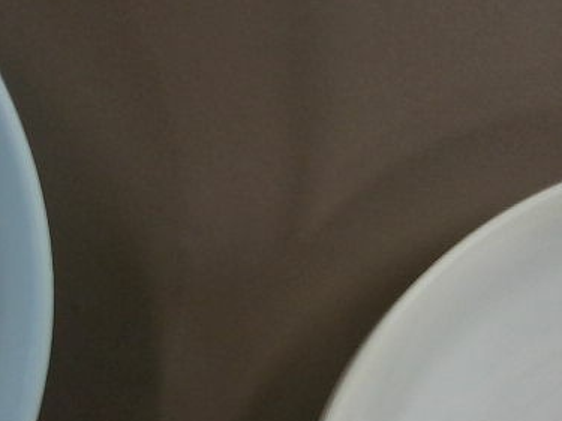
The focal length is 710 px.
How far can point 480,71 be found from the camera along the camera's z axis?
178 mm

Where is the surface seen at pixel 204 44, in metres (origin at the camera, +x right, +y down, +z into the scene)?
(-0.018, -0.038, 0.162)

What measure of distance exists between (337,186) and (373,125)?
0.056 ft

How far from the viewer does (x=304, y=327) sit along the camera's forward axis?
0.171 m

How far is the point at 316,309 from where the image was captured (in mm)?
172

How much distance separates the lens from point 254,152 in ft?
0.547

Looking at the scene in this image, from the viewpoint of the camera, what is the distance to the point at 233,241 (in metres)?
0.167

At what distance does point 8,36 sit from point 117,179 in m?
0.039

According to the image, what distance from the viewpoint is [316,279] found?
0.172 meters

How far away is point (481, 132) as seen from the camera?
17.9 cm

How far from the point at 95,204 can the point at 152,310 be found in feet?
0.092

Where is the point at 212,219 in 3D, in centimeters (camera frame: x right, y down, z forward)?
(-1.6, 0.2, 16.5)

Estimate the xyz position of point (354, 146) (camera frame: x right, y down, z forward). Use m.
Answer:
(0.018, -0.015, 0.172)

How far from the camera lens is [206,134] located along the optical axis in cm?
16.4

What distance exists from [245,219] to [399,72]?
0.051 m

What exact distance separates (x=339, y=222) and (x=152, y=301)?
4.9 cm

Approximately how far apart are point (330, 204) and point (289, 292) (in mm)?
23

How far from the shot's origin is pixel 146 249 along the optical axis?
0.162 meters
